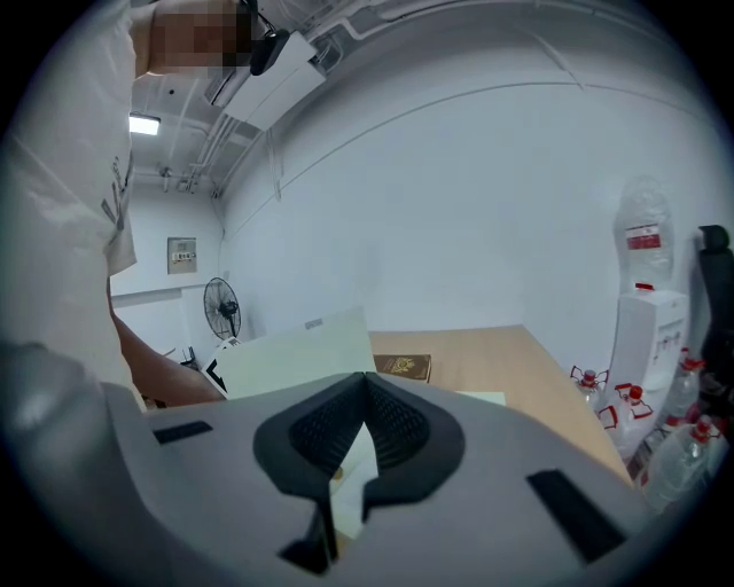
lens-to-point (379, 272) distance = 41.6 in.
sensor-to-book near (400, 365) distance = 20.3 in.
